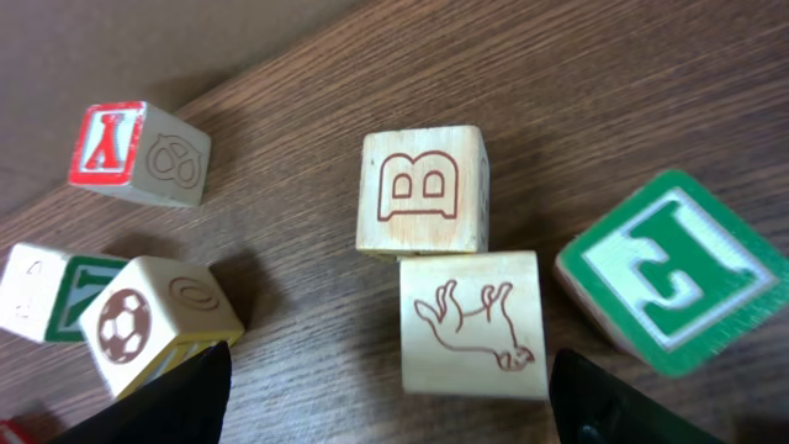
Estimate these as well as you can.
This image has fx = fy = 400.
> Between the red animal drawing @ (475, 323) and the green-and-white cube @ (44, 290), which sits closer to the tool tip?
The red animal drawing
> The football cube @ (162, 317), relative to the gripper: left side or right side?
Left
> How much more forward travel do the fingers need to be level with the football cube @ (162, 317)?
~0.019 m
